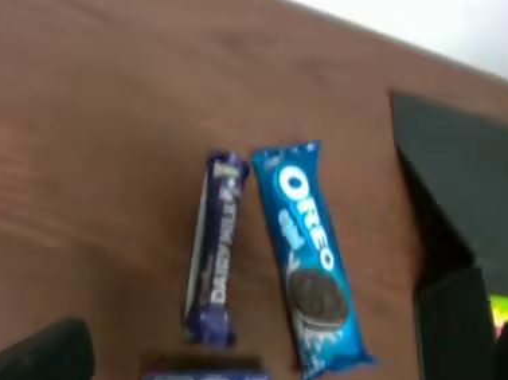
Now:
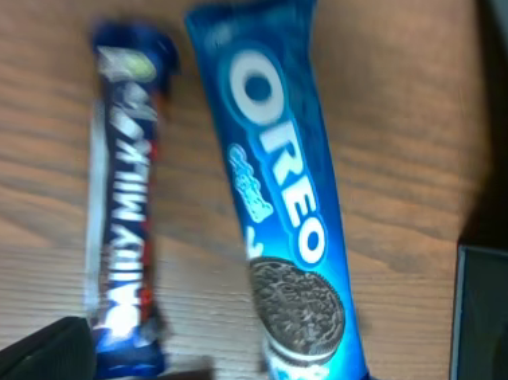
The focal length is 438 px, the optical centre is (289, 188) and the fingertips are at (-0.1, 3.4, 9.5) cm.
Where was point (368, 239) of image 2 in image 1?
[358, 288]
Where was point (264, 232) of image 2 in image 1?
[300, 253]
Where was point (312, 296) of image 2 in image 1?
[329, 287]
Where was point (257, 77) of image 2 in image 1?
[294, 177]
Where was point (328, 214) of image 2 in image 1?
[334, 248]
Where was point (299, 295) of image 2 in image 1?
[322, 287]
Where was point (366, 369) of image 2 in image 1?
[363, 345]
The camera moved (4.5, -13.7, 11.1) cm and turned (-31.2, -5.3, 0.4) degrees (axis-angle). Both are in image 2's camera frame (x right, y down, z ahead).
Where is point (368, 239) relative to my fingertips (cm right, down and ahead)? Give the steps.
Match in image 1: (358, 288)
Lens distortion: small
Without the rotation = (358, 288) rotated by (31.2, 5.3, -0.4) degrees = (404, 42)
Disparity in y = 42 − 239 = -197 px
Pixels from centre = 42 − 188 = -146 px
Depth = (focal length × move down − pixels from centre × move ahead) / disparity = (438 × (-13.7) − (-146) × 11.1) / (-197) = (-6000.6 − (-1620.6)) / (-197) = -4380 / (-197) = 22.2 cm
Right of the camera = (x − centre x) × depth / focal length = (368 − 289) × 22.2 / 438 = 4.0 cm
Down from the camera = (y − centre y) × depth / focal length = (239 − 188) × 22.2 / 438 = 2.6 cm
Offset = (right, down, depth) − fingertips = (4.0, 2.6, 22.2) − (-0.1, 3.4, 9.5) = (4.1, -0.8, 12.7) cm
Between the fingers? no
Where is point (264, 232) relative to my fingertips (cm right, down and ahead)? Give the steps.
Match in image 1: (300, 253)
Lens distortion: small
Without the rotation = (300, 253) rotated by (31.2, 5.3, -0.4) degrees = (344, 3)
Disparity in y = 3 − 232 = -229 px
Pixels from centre = 3 − 188 = -185 px
Depth = (focal length × move down − pixels from centre × move ahead) / disparity = (438 × (-13.7) − (-185) × 11.1) / (-229) = (-6000.6 − (-2053.5)) / (-229) = -3947.1 / (-229) = 17.2 cm
Right of the camera = (x − centre x) × depth / focal length = (264 − 289) × 17.2 / 438 = -1.0 cm
Down from the camera = (y − centre y) × depth / focal length = (232 − 188) × 17.2 / 438 = 1.7 cm
Offset = (right, down, depth) − fingertips = (-1.0, 1.7, 17.2) − (-0.1, 3.4, 9.5) = (-0.9, -1.7, 7.7) cm
Between the fingers? no
